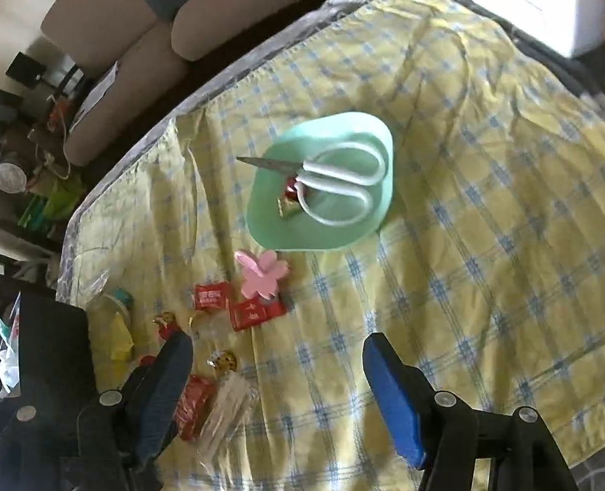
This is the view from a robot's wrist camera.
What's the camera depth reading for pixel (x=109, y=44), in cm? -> 102.4 centimetres
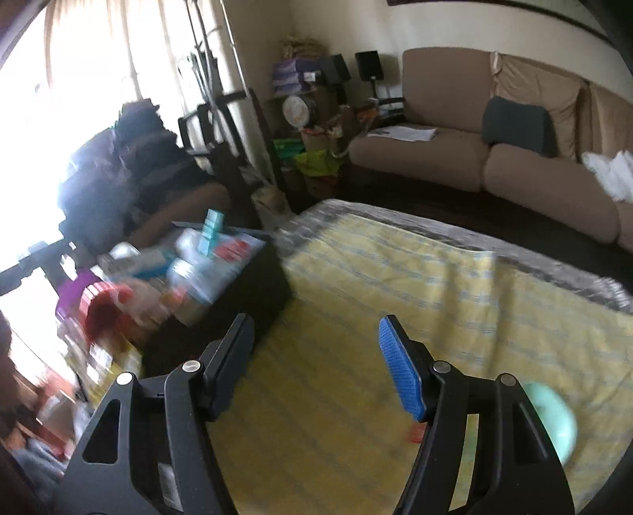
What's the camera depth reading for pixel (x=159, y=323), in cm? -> 20.2 centimetres
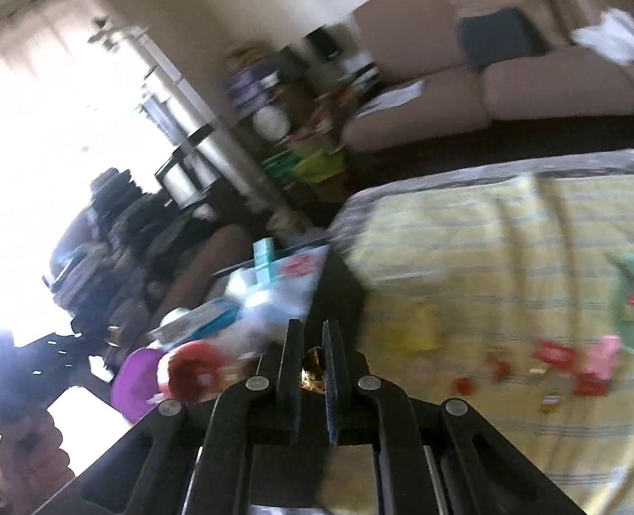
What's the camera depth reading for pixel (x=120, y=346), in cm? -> 73.6 centimetres
